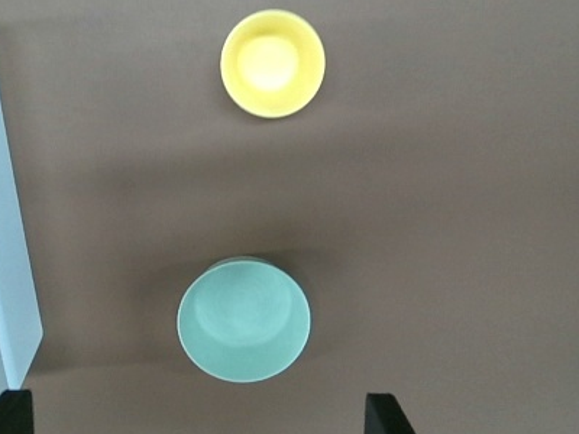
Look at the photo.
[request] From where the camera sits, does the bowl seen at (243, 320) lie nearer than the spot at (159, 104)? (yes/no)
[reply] No
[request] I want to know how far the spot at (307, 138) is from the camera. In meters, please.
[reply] 0.507 m
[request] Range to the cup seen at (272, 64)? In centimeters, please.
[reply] 47.1 cm
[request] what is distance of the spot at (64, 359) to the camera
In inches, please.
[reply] 21.6 in
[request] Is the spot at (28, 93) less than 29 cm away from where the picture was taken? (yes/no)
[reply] No
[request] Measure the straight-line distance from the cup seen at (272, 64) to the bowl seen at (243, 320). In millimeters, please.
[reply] 249 mm
